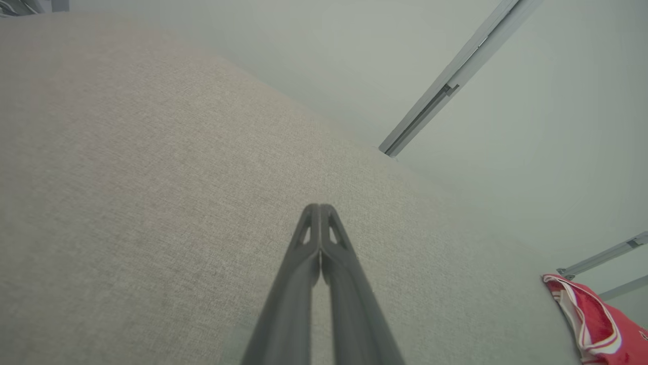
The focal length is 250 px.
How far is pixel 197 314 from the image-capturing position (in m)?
0.146

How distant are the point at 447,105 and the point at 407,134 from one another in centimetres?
13.1

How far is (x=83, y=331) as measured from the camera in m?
0.116

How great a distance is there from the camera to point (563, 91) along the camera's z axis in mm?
623

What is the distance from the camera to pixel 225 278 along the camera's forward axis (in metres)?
0.165

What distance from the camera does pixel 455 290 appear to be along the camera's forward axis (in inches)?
10.96

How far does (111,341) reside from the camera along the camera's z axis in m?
0.120

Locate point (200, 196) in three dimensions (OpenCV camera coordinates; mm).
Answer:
(-98, 2, 192)

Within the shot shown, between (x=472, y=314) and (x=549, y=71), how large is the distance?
2.259ft

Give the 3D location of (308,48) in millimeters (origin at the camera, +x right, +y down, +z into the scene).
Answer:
(-43, -370, 618)

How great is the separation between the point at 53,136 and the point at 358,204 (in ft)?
0.875

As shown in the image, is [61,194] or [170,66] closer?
[61,194]

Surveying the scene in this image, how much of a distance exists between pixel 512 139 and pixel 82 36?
94.6 centimetres

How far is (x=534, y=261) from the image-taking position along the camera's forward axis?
0.499m

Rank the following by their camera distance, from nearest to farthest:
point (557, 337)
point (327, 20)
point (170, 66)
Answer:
1. point (170, 66)
2. point (557, 337)
3. point (327, 20)

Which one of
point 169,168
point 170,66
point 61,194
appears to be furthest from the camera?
point 170,66

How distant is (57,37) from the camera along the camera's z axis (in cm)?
23.0

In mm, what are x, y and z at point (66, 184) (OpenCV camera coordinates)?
(-167, -7, 150)

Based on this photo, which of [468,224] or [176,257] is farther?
[468,224]

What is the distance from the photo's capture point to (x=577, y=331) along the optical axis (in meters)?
0.365

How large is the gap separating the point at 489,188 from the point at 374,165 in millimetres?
656

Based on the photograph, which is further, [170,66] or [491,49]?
[491,49]

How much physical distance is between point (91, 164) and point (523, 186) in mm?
1046
